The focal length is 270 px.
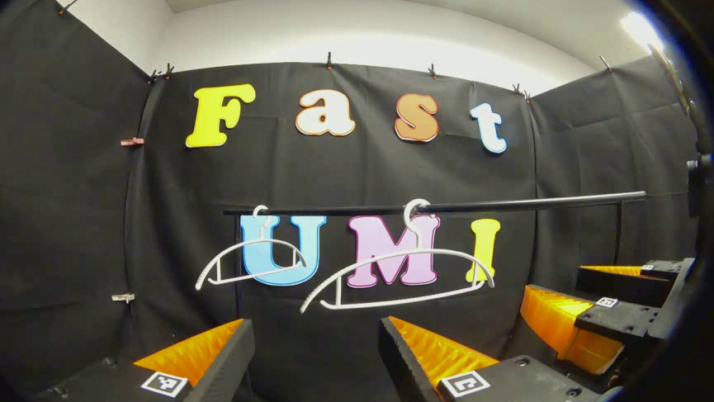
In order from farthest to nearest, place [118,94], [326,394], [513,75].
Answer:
[513,75]
[326,394]
[118,94]

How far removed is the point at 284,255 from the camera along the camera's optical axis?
3.079 ft

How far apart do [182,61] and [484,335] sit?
7.039ft

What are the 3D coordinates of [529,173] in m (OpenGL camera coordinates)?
(0.854, 0.148, -1.087)

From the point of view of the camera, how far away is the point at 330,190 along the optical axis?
995 millimetres

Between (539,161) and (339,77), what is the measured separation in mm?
1069

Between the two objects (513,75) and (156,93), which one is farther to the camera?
(513,75)

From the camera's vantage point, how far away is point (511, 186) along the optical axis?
1073mm

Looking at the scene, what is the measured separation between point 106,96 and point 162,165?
45.1 centimetres

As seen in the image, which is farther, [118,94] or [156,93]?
[156,93]

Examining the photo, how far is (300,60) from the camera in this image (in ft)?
3.55

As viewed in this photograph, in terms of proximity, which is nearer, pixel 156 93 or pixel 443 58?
pixel 156 93

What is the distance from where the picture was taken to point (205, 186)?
0.90 meters

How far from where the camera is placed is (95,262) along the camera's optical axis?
56.4 cm

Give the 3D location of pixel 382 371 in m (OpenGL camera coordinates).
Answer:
(0.144, -0.821, -0.910)

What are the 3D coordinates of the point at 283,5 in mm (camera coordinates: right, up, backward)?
(-378, 1360, -1134)

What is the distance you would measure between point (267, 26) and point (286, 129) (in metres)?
0.81

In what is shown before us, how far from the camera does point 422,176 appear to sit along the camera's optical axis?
1.04 metres

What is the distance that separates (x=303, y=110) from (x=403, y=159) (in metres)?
0.47

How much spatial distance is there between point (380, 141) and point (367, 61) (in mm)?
500

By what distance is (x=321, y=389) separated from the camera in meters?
0.87

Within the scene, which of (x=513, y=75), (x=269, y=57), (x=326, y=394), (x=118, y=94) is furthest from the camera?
(x=513, y=75)

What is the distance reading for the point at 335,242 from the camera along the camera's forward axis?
0.97 meters
